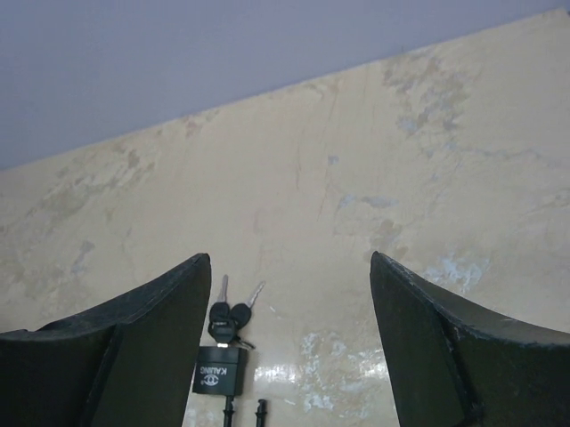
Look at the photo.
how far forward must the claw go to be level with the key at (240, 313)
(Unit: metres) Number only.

0.095

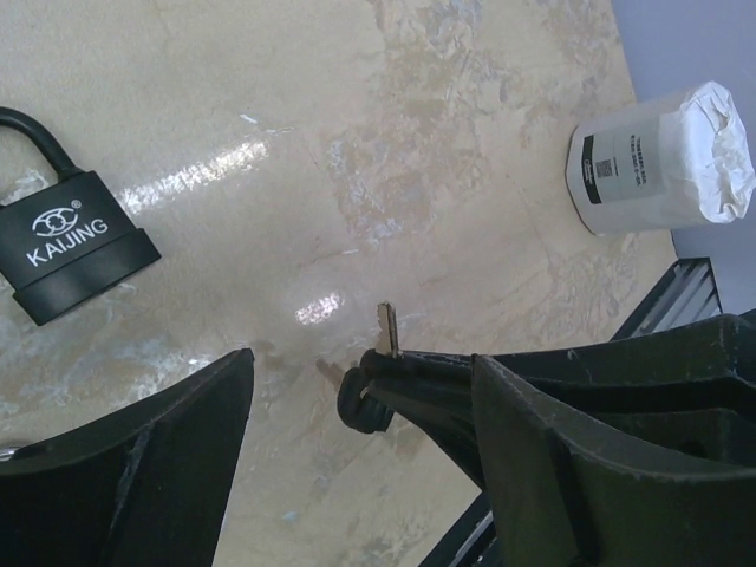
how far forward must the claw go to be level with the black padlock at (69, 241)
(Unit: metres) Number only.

0.063

